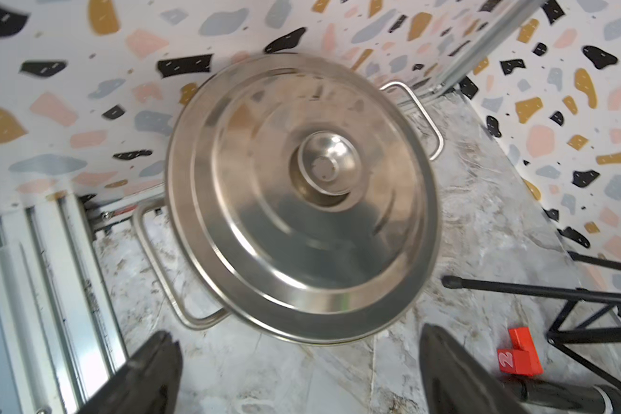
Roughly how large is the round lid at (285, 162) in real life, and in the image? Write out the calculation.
Physical size ≈ 25.8 cm
Opposite edges: (243, 62), (361, 338)
Size in the image = √((361 - 243)² + (338 - 62)²) = 300 px
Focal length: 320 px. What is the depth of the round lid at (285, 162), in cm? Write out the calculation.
Distance from the camera = focal length · physical size / size in the image = 320 · 25.8 / 300 = 27.5 cm
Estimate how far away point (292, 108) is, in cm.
29.9
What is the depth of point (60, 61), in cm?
23.8
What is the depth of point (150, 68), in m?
0.286
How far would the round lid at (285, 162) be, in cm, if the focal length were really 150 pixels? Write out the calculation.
Distance from the camera = focal length · physical size / size in the image = 150 · 25.8 / 300 = 12.9 cm
